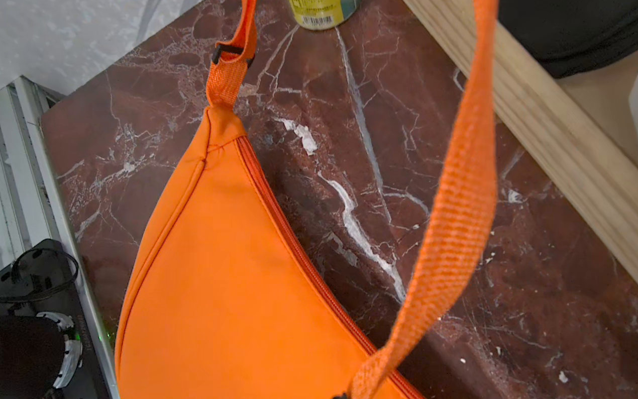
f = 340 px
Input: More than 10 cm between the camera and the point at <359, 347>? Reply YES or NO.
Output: YES
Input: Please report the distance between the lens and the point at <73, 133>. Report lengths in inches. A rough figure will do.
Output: 16 in
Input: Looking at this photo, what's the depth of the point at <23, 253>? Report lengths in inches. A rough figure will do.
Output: 14 in
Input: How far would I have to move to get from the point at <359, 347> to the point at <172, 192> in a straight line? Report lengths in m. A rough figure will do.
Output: 0.20 m
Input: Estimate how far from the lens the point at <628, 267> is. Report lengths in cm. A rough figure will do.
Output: 22 cm
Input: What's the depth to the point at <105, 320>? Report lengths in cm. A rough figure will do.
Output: 31 cm
